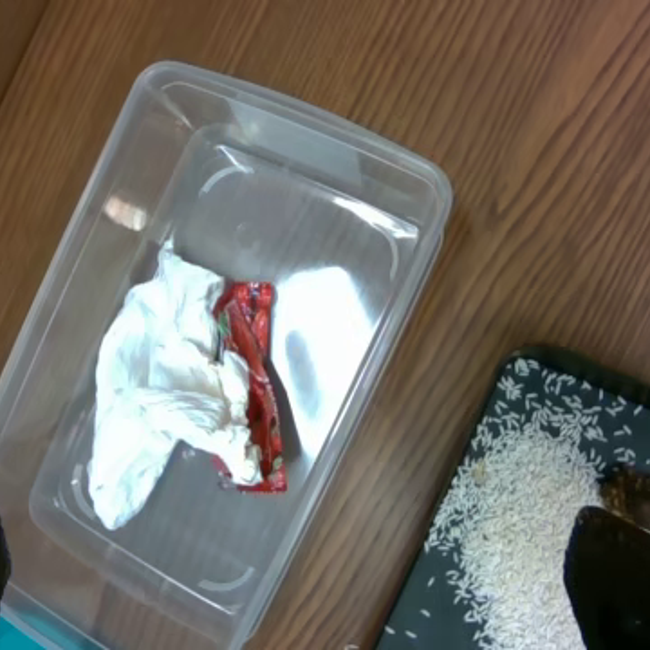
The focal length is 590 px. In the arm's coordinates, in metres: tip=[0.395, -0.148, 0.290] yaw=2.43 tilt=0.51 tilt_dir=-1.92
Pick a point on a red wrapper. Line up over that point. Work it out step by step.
Red wrapper: pixel (242, 309)
Spot straight below the gripper: (373, 396)
Gap right in the picture ≈ -0.085 m
Gap up in the picture ≈ 0.056 m
Picture right, in the arm's axes = (cos(yaw), sin(yaw)) = (cos(2.43), sin(2.43)) = (-0.757, 0.653)
Picture up, in the arm's axes = (-sin(yaw), cos(yaw)) = (-0.653, -0.757)
Move = gap right × picture right + gap up × picture up = -0.085 × (-0.757, 0.653) + 0.056 × (-0.653, -0.757) = (0.028, -0.098) m
Target = tip + move = (0.395, -0.148) + (0.028, -0.098) = (0.423, -0.246) m
Distance to move = √(0.028² + (-0.098)²) = 0.102 m
Lined up before the move (within 0.02 m)? 0.102 ≥ 0.02, so no
